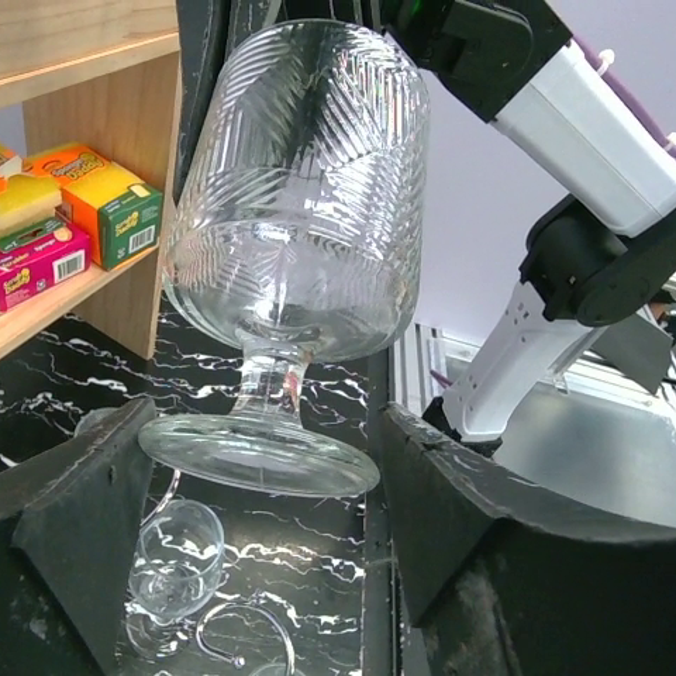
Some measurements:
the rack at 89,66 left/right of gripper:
left
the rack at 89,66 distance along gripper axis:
32.4 cm
